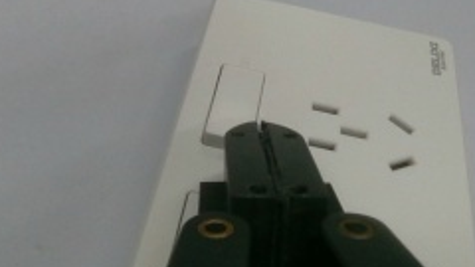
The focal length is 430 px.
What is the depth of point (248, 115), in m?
0.124
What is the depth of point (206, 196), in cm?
8.9
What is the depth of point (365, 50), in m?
0.143
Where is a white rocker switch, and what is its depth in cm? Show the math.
Position in the image: (234, 103)
Endpoints: (210, 102), (258, 116)
Apparent span = sqrt((258 - 210)^2 + (116 - 102)^2) = 50 px
True span: about 1.4 cm
Distance from the camera = focal length * true span / apparent span = 430 * 1.4 / 50 = 12.0 cm
